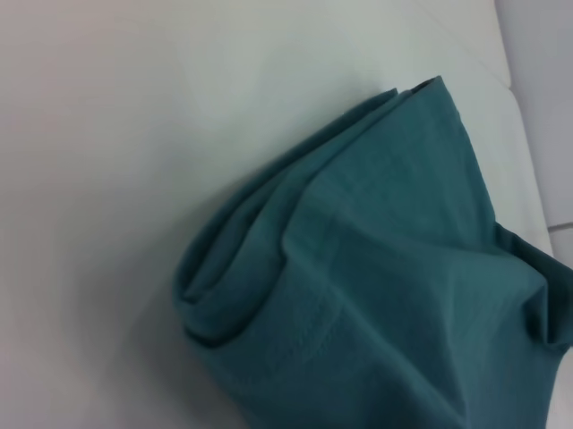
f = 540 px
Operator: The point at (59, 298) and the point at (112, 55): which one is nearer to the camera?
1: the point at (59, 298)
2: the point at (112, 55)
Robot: 1
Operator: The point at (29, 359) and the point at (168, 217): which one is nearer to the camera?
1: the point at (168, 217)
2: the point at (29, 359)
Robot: 2
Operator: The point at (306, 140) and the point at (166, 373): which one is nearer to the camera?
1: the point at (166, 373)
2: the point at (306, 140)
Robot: 1
